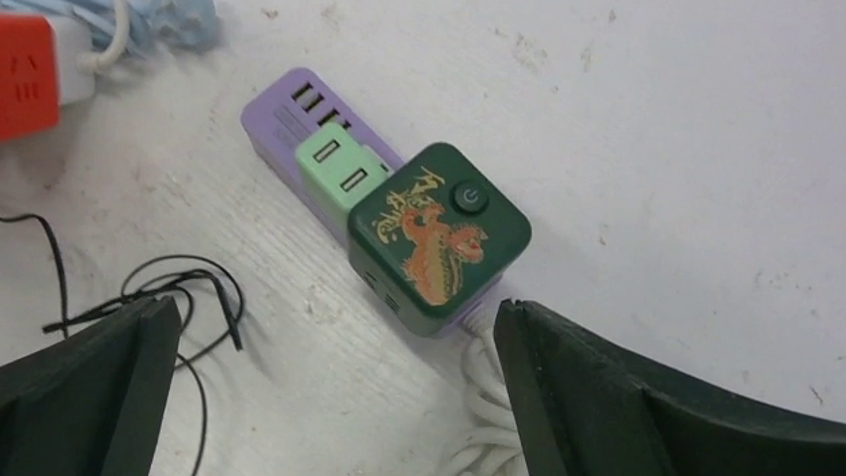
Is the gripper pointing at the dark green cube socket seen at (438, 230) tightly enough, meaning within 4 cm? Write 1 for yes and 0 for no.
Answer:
0
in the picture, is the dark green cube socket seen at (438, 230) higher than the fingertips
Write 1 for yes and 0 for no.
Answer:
1.
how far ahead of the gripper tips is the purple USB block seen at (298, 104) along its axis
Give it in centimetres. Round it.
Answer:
18 cm.
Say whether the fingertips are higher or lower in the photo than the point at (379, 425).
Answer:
In the photo, the fingertips appear higher than the point at (379, 425).
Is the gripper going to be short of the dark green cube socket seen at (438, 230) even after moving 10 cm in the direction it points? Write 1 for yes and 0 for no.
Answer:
0
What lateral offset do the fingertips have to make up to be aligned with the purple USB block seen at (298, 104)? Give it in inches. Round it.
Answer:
Should be 1 in to the left.
